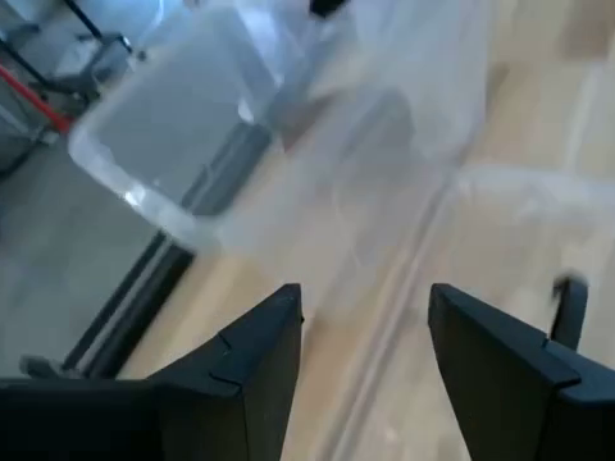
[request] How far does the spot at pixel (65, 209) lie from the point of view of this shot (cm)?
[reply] 212.5 centimetres
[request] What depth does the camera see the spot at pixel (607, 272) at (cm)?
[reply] 23.9 centimetres
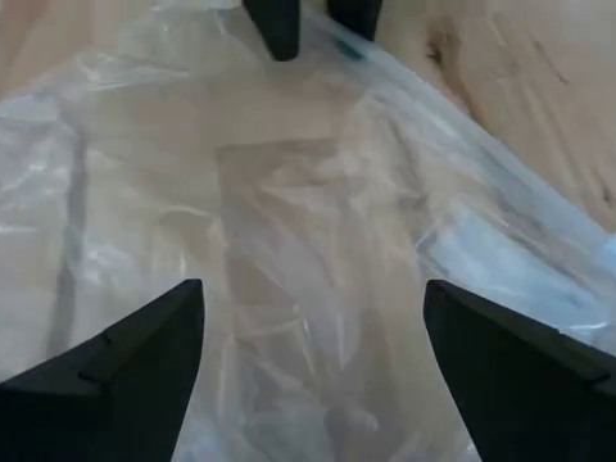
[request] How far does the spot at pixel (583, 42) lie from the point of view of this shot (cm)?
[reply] 18.9 centimetres
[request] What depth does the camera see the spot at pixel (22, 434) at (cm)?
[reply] 3.9 centimetres
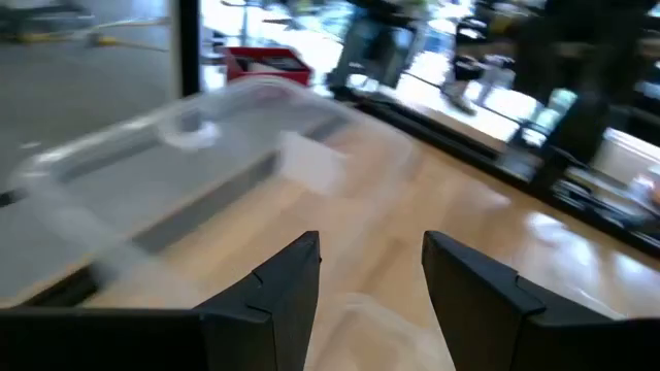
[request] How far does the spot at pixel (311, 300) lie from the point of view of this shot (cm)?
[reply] 9.1 centimetres
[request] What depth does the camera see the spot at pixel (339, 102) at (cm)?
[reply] 67.6 centimetres
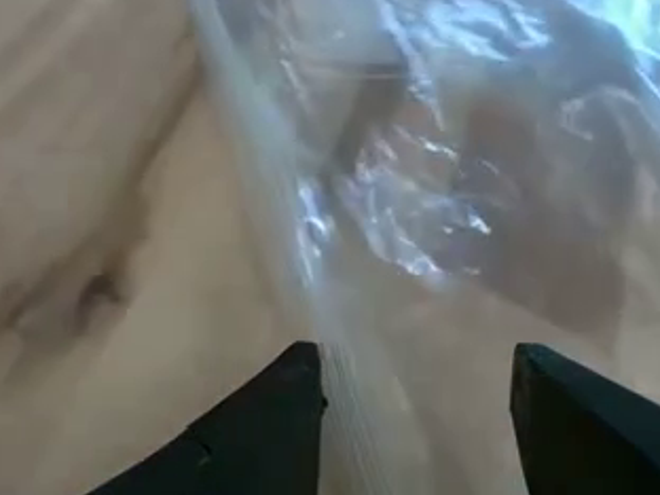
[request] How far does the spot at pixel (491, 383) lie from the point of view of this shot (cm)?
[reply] 12.4 centimetres
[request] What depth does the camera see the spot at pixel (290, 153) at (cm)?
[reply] 13.4 centimetres
